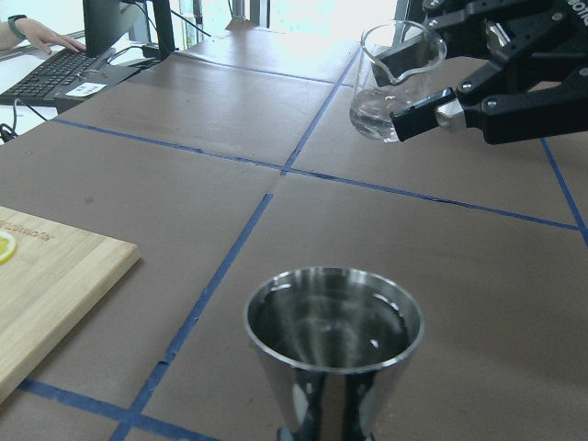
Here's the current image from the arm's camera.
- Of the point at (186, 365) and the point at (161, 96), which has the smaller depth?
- Of the two, the point at (186, 365) and the point at (161, 96), the one nearest the camera is the point at (186, 365).
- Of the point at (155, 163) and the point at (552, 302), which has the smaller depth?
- Of the two, the point at (155, 163) and the point at (552, 302), the one nearest the camera is the point at (552, 302).
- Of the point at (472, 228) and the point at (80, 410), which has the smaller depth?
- Of the two, the point at (472, 228) and the point at (80, 410), the one nearest the camera is the point at (80, 410).
